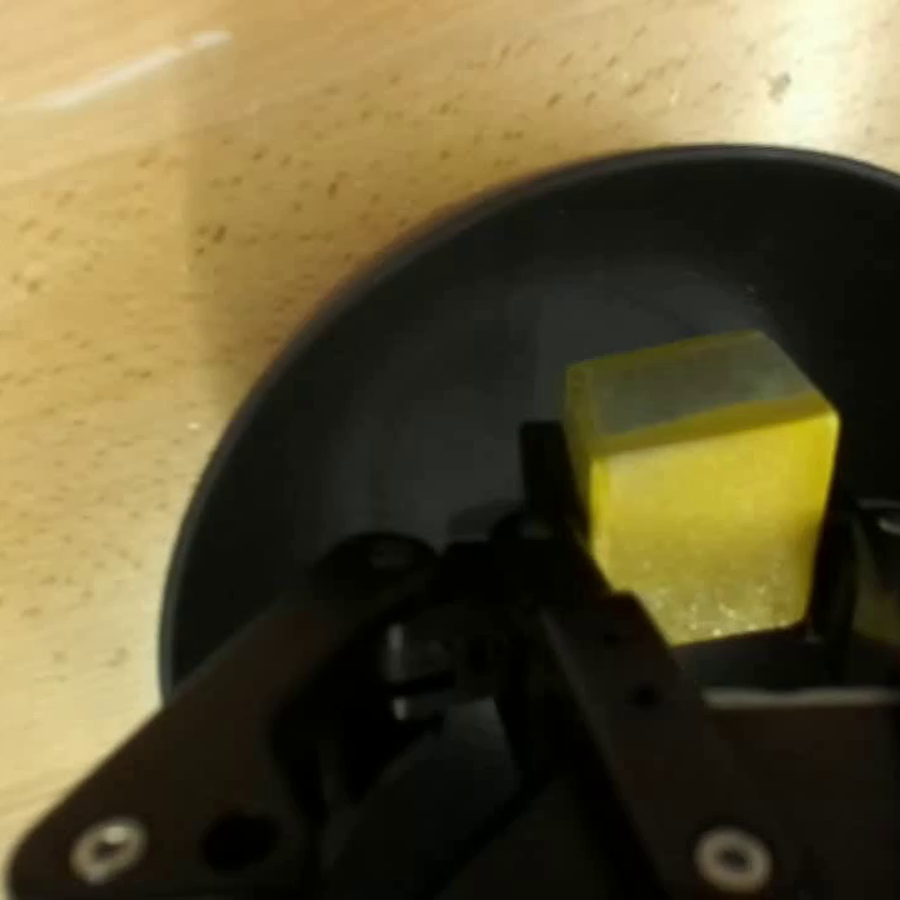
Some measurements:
Operator: Measure the width of the yellow block from the image. (Unit: inches)
Robot: 1.4 inches.
Operator: How far off is the black bowl from whoever took this picture? (Unit: inches)
Robot: 7.4 inches.
